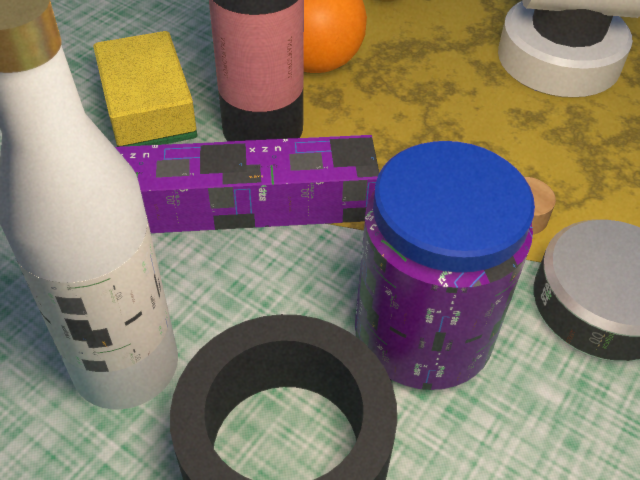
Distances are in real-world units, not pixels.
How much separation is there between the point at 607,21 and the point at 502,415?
12.66 inches

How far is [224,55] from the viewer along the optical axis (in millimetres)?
487

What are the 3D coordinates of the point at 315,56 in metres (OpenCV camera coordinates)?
(-0.003, -0.137, 0.565)

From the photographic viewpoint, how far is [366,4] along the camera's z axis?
26.33 inches

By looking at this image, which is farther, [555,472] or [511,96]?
[511,96]

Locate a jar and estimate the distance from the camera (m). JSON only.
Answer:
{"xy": [441, 261], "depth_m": 0.338}

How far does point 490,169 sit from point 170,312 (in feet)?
0.683

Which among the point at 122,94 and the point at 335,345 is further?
the point at 122,94

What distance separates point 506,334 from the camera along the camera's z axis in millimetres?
449

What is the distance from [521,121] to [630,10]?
10.7cm

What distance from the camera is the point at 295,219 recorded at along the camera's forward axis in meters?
0.494

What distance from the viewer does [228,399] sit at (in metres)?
0.402

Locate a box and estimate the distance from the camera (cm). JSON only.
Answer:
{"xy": [254, 182], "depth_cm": 46.8}

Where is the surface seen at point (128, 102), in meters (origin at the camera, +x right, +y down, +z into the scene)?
(-0.132, -0.095, 0.523)

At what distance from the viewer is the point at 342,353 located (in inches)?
15.05

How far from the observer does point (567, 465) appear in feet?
1.302

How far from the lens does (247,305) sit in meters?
0.459

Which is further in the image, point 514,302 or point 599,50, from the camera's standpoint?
point 599,50

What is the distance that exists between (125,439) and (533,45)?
40.6cm
